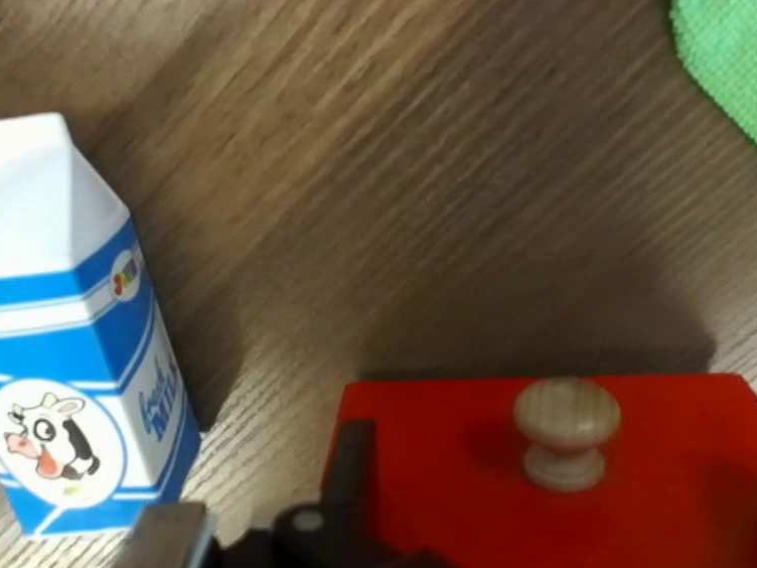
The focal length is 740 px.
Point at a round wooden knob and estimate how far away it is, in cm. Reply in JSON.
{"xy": [564, 407], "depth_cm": 16.7}
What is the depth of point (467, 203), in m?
0.20
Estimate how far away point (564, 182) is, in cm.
19.5
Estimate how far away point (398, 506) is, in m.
0.16
